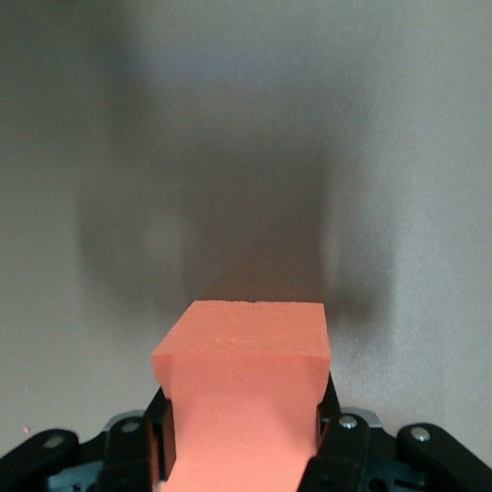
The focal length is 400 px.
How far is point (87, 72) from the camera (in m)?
0.18
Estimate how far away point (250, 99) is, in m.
0.17
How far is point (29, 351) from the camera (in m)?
0.19
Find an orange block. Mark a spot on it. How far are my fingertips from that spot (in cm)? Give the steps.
Where the fingertips would meet: pixel (250, 392), depth ≈ 16.4 cm
Orange block: pixel (240, 368), depth ≈ 12.2 cm
Ahead = object depth − fingertip depth = 12.2 − 16.4 = -4.2 cm
Right of the fingertips ≈ 0.0 cm
Down from the fingertips ≈ -2.2 cm
Straight-line distance = √(ahead² + right² + down²) = √((-4.2)² + 0.0² + (-2.2)²) = 4.7 cm
